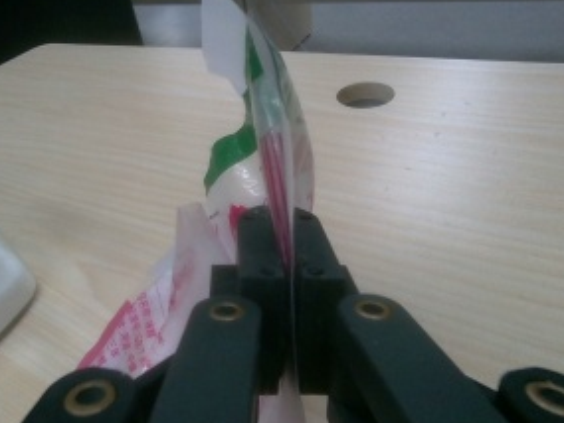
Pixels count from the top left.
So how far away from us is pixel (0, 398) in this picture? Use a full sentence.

From the viewpoint of this photo, pixel (0, 398) is 205 mm away.

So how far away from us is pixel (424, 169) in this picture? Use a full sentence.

From the viewpoint of this photo, pixel (424, 169) is 312 mm away.

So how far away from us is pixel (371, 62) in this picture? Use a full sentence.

From the viewpoint of this photo, pixel (371, 62) is 445 mm away.

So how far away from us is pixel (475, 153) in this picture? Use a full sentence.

From the viewpoint of this photo, pixel (475, 153) is 319 mm away.

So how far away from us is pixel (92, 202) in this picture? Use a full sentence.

From the viewpoint of this photo, pixel (92, 202) is 318 mm away.

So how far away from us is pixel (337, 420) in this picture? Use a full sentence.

From the viewpoint of this photo, pixel (337, 420) is 72 mm away.

